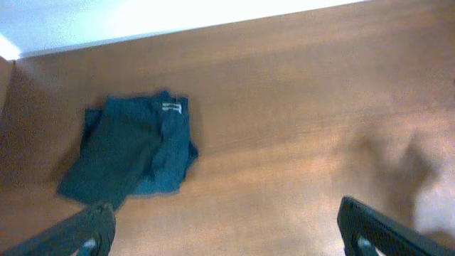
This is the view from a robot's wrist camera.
What left-right shift would put the TCP in line with the navy garment near (138, 156)? A rough figure will do. Tell me briefly.
Around 0.19 m left.
How far ahead of your fingertips is the navy garment near (138, 156), counting only the way the gripper faces? A rough figure will do. Tell me briefly.
0.34 m more.
